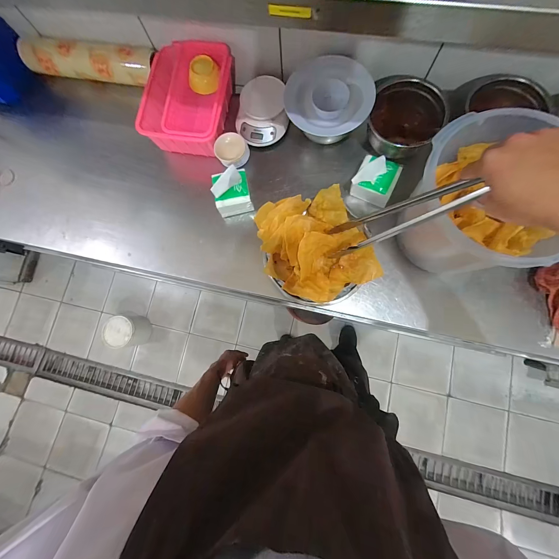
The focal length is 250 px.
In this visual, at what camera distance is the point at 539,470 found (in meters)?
1.271

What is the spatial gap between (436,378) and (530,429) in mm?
507

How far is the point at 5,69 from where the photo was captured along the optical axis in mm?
833

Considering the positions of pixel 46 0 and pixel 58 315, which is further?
pixel 58 315

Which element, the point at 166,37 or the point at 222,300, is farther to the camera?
the point at 222,300

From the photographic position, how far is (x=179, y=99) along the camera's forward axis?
2.241 ft

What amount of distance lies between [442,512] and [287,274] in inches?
63.04

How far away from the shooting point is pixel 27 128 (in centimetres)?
91.3

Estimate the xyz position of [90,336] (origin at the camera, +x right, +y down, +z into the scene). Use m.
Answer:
(-1.211, 0.364, 1.603)

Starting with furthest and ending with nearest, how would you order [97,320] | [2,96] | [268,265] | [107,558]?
[97,320] > [2,96] > [268,265] > [107,558]

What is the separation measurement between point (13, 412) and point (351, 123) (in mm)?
2335

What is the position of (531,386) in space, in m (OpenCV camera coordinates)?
(1.321, 0.563, 1.316)

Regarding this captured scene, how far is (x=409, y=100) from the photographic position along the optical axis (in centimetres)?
65.0

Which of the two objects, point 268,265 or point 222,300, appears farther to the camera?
point 222,300

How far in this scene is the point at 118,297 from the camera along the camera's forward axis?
1594mm

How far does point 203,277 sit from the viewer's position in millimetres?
768

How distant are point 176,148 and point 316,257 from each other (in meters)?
0.527

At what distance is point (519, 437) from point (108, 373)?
2.349 m

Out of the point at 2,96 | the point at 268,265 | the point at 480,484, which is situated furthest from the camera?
the point at 480,484

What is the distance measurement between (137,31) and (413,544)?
3.925 ft

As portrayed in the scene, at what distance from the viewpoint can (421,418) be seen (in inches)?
53.00

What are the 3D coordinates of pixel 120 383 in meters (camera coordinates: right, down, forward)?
(-0.983, 0.640, 1.549)

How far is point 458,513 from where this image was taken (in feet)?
4.135
